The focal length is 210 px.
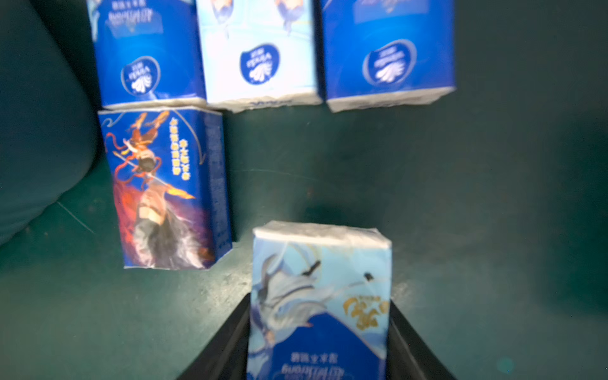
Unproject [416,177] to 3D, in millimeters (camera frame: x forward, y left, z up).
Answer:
(118, -62, 6)

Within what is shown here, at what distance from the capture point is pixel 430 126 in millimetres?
114

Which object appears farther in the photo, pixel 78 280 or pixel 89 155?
pixel 78 280

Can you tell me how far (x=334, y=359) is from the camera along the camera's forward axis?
70 millimetres

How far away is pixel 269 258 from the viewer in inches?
2.86

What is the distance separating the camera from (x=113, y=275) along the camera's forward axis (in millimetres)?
149

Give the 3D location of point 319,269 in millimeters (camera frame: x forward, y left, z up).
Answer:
(72, -5, -26)

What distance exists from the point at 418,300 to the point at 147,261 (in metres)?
0.153

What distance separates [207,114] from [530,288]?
0.196 m

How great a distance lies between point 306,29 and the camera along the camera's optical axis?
9.0 centimetres

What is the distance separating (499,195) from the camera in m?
0.114

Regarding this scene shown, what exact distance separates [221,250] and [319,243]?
0.230ft

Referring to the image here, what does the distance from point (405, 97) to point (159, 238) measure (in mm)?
135

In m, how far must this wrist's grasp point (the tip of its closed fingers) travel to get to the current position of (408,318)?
0.073

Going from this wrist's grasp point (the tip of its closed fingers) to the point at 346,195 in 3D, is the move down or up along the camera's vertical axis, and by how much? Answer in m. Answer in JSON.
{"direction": "up", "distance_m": 0.047}

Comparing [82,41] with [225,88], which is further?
[82,41]

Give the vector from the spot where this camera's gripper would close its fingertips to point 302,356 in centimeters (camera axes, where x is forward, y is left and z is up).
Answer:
(-2.5, 0.2, -0.1)

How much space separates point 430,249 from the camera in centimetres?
12.2

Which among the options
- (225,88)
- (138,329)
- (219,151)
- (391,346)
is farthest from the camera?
(138,329)

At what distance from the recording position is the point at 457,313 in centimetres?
12.5

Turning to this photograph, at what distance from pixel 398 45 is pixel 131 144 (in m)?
0.127

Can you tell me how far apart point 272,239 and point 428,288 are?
0.347 feet

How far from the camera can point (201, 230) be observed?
10.7 cm

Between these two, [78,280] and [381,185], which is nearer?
[381,185]

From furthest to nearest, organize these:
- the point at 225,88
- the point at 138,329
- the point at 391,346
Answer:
the point at 138,329, the point at 225,88, the point at 391,346

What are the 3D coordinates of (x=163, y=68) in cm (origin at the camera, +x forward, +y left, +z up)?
(9.7, 6.5, 5.1)

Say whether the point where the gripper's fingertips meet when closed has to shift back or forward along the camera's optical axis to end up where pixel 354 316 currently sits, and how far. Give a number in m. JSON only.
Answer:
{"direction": "back", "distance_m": 0.024}
